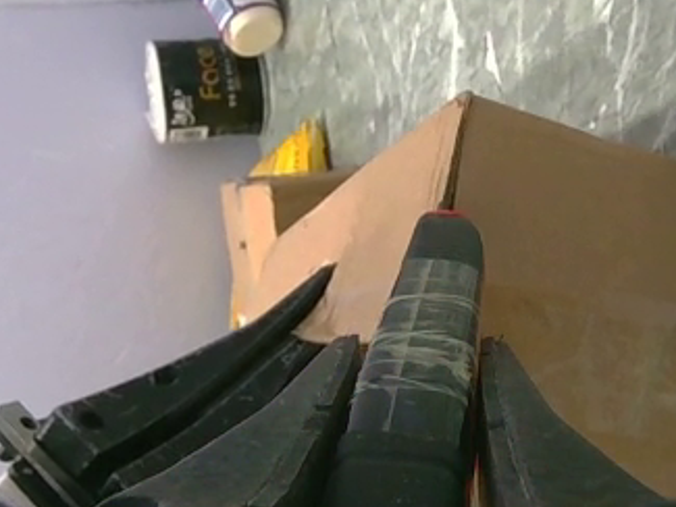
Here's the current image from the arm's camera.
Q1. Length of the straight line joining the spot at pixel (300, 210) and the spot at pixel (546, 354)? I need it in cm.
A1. 28.8cm

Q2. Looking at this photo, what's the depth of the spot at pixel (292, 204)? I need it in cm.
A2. 51.5cm

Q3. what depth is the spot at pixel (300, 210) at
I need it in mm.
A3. 518mm

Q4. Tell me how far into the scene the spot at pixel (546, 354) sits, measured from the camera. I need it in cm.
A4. 24.9cm

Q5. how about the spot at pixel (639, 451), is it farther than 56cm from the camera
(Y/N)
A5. N

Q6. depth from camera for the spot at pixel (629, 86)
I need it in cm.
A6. 32.0cm

